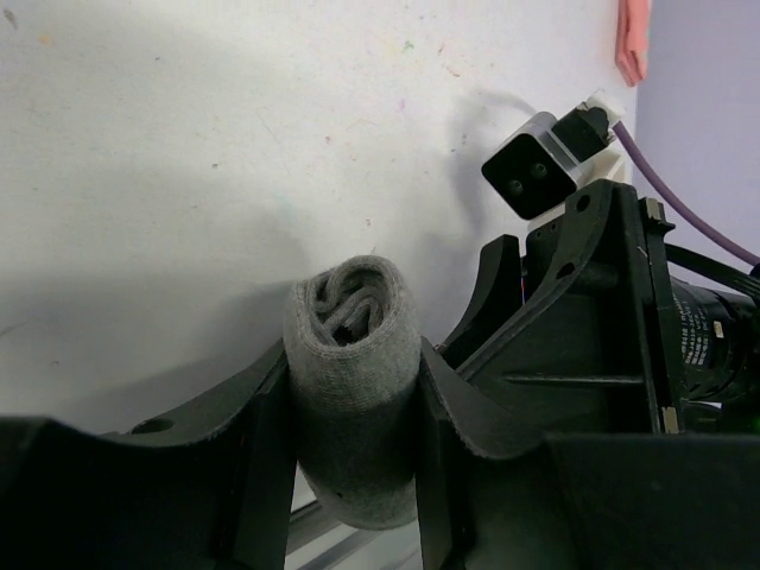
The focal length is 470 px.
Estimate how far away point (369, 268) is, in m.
0.120
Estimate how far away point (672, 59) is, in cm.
62.6
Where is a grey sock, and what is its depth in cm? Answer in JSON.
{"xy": [352, 329], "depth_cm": 11.5}
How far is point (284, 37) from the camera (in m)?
0.174
